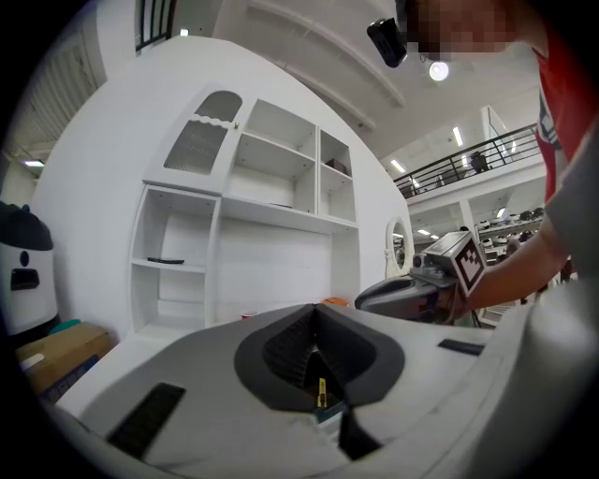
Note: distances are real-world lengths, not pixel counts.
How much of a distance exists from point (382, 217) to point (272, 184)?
46.18 inches

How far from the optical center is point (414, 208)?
309.5 cm

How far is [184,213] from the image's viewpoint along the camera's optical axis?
53.4cm

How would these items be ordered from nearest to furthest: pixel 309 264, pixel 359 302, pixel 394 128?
pixel 359 302, pixel 309 264, pixel 394 128

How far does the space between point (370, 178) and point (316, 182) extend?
1.055 metres

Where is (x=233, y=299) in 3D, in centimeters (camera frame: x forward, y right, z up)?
(59.8, -33.1, -29.0)

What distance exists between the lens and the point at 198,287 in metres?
0.530

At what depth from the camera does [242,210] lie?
56.3cm

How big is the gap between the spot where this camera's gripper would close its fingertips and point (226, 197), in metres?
0.478

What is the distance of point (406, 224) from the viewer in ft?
5.753

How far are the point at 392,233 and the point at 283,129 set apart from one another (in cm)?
140.2

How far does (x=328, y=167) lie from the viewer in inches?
28.24

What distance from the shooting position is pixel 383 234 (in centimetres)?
133.7

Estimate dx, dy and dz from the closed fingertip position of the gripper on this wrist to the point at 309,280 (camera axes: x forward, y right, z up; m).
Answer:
(0.708, 0.026, -0.194)

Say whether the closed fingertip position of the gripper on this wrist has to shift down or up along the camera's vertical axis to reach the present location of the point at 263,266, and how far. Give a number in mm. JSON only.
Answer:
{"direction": "down", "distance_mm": 88}

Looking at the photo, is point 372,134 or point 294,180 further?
point 372,134

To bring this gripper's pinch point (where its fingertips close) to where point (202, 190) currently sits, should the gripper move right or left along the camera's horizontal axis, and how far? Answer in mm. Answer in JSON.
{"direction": "left", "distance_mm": 341}

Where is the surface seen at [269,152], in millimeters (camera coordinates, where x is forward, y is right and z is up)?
(613, -167, 420)

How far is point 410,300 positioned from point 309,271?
0.713m

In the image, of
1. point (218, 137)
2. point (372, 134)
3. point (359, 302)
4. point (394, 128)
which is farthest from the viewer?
point (372, 134)

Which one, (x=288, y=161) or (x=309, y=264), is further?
(x=309, y=264)

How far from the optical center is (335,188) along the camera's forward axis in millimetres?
919

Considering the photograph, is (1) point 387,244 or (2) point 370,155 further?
(2) point 370,155

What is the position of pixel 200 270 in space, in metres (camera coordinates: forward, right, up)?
(0.379, -0.321, -0.101)

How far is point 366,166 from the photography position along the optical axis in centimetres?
140.3

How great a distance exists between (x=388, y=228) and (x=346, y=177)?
929 mm

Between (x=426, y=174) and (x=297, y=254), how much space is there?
4983 millimetres
